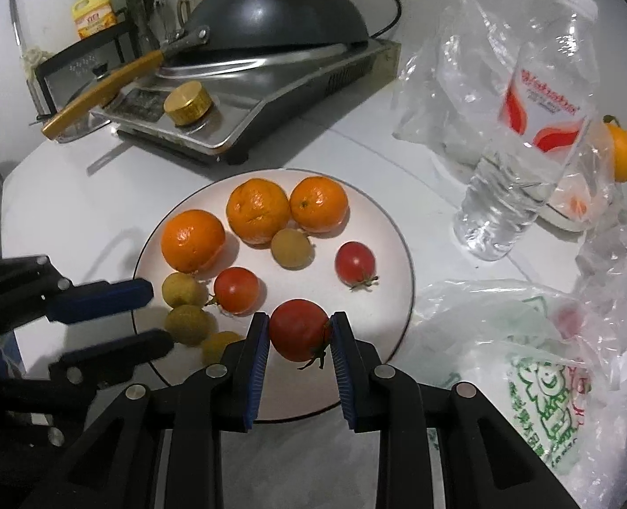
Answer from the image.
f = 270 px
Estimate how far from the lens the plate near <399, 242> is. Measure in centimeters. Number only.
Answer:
16.7
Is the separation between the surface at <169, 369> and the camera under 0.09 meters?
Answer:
nope
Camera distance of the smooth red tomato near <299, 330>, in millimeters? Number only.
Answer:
110
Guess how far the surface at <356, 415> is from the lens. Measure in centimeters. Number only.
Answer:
6.6
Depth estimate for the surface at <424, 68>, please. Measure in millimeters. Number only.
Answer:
215
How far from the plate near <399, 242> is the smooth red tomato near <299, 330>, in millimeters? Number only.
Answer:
92
